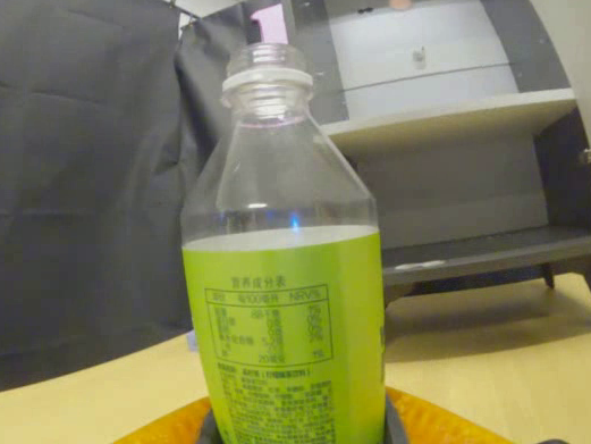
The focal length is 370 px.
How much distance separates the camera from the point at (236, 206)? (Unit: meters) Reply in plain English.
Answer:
The point at (236, 206) appears at a camera distance of 0.091 m.
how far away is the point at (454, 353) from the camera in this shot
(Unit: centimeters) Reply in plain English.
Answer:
The z-distance from the camera to the point at (454, 353) is 41.8 cm.
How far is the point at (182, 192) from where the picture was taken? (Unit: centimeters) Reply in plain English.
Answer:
Relative to the camera, the point at (182, 192) sits at a depth of 127.7 cm.
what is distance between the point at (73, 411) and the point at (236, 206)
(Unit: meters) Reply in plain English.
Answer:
The distance of the point at (73, 411) from the point at (236, 206) is about 0.452 m.
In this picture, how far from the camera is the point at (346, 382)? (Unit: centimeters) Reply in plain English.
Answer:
In camera coordinates, the point at (346, 382) has a depth of 8.7 cm.
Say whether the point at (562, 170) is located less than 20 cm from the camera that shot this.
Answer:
no
